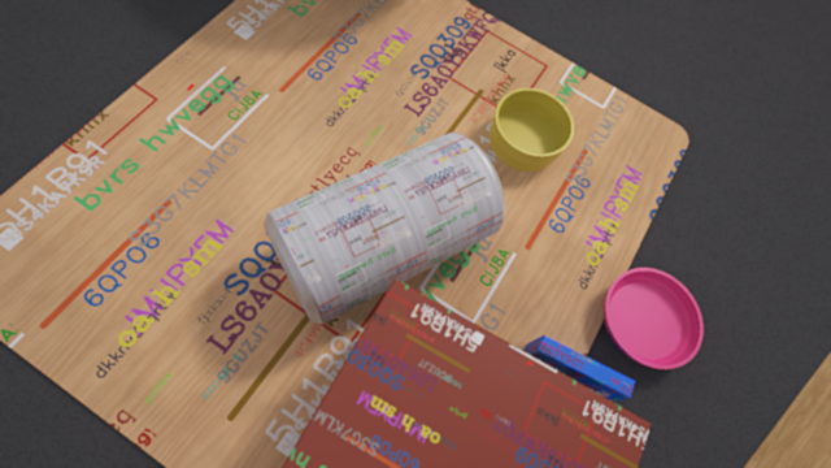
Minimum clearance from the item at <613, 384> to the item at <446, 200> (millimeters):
63 millimetres
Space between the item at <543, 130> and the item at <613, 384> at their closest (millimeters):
119 millimetres
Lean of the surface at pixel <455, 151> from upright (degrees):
71 deg
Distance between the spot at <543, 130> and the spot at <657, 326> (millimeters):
153 millimetres
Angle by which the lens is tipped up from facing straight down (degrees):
24 deg
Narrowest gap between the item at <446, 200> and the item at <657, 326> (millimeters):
79 millimetres
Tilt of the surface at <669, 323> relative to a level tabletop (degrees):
0 deg
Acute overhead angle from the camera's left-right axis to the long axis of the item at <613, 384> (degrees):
26 deg
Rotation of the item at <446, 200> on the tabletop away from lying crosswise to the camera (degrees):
30 deg
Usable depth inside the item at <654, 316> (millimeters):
11 millimetres
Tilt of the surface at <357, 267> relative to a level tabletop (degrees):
42 deg
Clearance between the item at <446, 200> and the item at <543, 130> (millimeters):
40 millimetres
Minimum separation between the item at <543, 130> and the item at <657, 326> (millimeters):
87 millimetres
